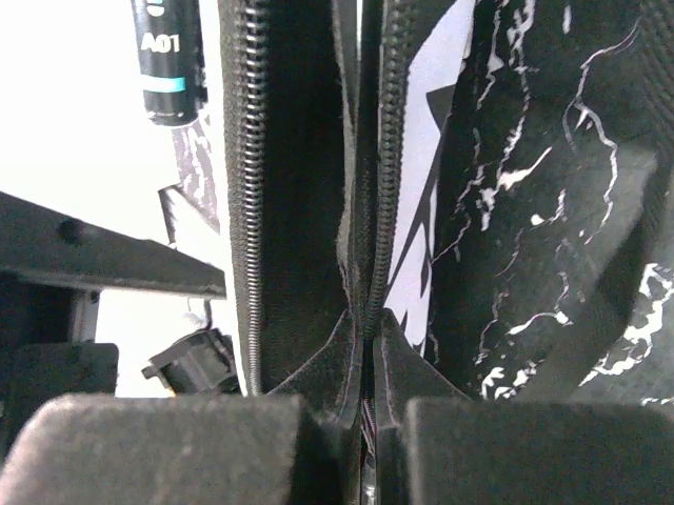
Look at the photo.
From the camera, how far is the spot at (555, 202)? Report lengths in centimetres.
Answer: ~22.2 centimetres.
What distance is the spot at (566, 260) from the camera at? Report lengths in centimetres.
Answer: ~22.9 centimetres.
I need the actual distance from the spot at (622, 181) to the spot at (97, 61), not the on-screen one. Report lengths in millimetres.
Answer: ~576 millimetres.
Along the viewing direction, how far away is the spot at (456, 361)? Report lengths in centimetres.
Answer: ~32.6 centimetres.
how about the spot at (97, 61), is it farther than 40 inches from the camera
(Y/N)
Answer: N.
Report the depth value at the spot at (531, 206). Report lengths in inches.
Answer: ~9.2 inches.
